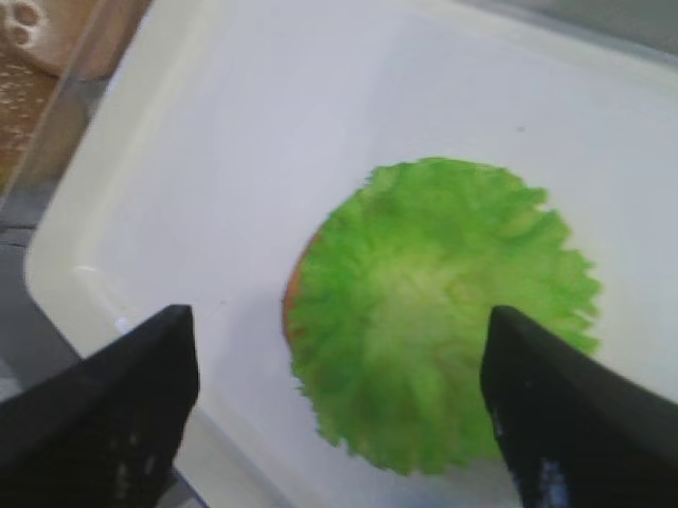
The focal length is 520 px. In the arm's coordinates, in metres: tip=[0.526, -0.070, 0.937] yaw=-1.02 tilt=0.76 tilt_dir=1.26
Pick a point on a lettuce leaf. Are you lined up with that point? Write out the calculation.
Lettuce leaf: pixel (441, 313)
Spot straight below the gripper: (449, 339)
Error right in the picture ≈ -0.003 m
Error up in the picture ≈ 0.009 m
Picture right, in the arm's axes = (cos(yaw), sin(yaw)) = (cos(-1.02), sin(-1.02)) = (0.523, -0.852)
Picture up, in the arm's axes = (-sin(yaw), cos(yaw)) = (0.852, 0.523)
Move = error right · picture right + error up · picture up = -0.003 · (0.523, -0.852) + 0.009 · (0.852, 0.523) = (0.006, 0.007) m
Goal = tip + move = (0.526, -0.070) + (0.006, 0.007) = (0.532, -0.063) m
Distance to move = √(0.006² + 0.007²) = 0.009 m
Lined up (within 0.02 m)? 0.009 < 0.02, so yes
